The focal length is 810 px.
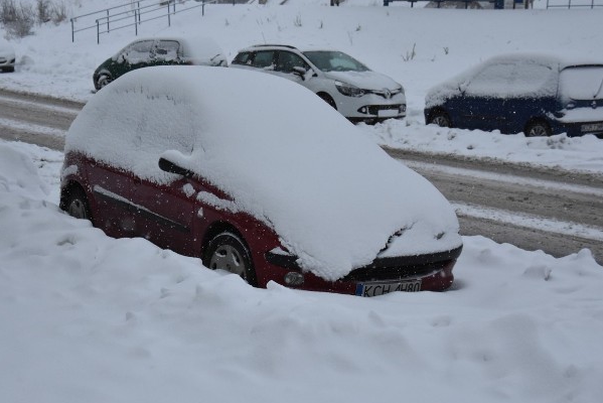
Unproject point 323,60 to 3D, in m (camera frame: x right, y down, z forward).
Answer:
(0.49, -3.13, 18.03)

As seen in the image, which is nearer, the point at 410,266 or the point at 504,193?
the point at 410,266

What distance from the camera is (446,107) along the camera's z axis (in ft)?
53.0

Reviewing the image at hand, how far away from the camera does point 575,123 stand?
1443 cm

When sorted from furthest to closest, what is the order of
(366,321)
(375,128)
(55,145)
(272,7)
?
(272,7), (375,128), (55,145), (366,321)

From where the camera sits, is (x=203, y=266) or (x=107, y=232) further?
(x=107, y=232)

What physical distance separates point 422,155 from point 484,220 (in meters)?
4.35

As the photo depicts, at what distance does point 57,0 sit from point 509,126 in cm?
3510

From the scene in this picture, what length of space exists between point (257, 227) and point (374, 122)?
11.7 m

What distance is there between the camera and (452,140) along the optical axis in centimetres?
1486

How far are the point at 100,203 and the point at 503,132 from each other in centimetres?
988

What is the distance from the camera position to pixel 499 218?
9496 millimetres

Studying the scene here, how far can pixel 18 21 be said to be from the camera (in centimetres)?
3940

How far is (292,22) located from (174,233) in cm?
2783

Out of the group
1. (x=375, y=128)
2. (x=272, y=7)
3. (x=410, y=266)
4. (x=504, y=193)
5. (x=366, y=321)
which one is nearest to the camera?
(x=366, y=321)

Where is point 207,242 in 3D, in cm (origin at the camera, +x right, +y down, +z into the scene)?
(-72, 31, 620)

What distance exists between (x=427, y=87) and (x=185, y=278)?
61.8 ft

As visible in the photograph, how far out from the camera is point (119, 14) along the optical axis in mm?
36658

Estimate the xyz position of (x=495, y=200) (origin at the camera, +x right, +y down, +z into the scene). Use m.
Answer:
(2.48, -0.01, 10.38)

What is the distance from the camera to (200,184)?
618 centimetres

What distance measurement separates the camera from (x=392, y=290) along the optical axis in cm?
578

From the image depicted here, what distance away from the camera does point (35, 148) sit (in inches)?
514
